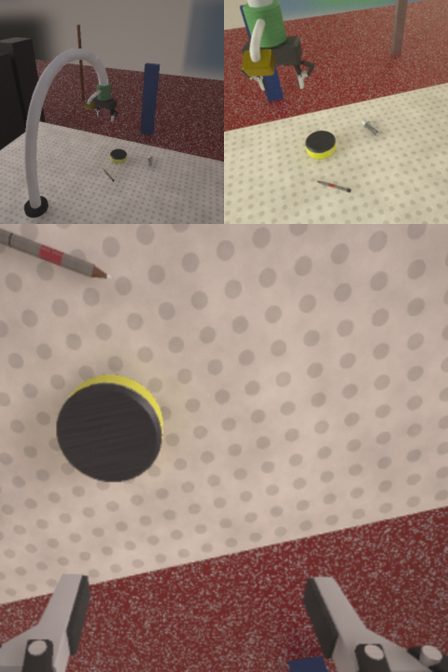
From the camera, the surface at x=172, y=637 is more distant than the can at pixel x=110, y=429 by 148.3cm.
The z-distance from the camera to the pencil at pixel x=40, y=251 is 27.5cm.
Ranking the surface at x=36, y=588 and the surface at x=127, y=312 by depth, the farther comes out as the surface at x=36, y=588.
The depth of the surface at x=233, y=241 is 29.8cm.
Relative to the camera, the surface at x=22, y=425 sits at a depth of 33.0cm.
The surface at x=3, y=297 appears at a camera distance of 28.9cm.
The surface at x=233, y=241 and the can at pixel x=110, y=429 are 15.9cm apart.
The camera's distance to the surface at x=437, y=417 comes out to 37.5cm.
